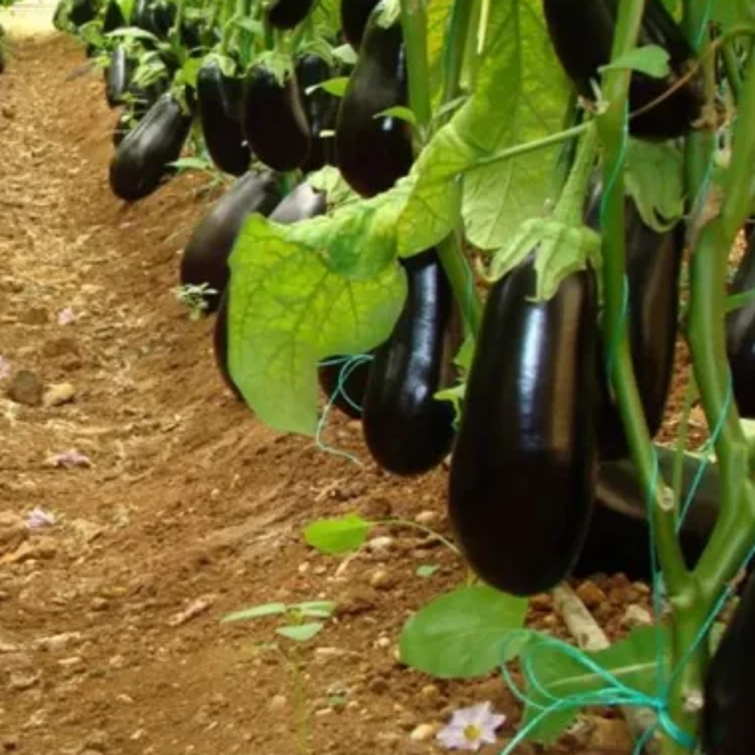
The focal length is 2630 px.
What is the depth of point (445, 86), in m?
1.76
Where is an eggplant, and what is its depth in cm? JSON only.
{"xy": [528, 435], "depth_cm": 148.7}
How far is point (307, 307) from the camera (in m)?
1.63
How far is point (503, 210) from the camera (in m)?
1.71
